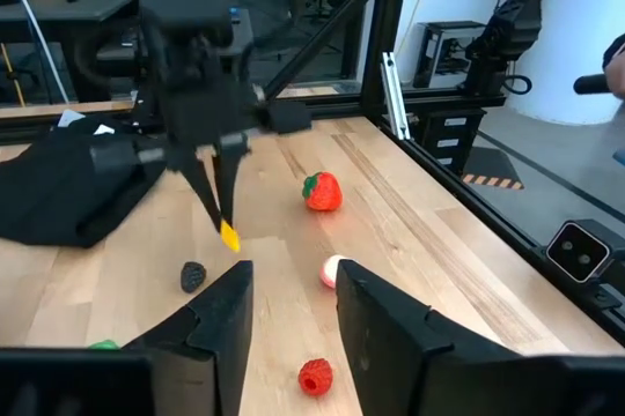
Would pushing the strawberry at pixel (x=322, y=191) away from the dark berry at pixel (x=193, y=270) send it rightward in this image?
yes
As a diptych made by cutting this image in two, which panel shows the dark berry, right or left?
left
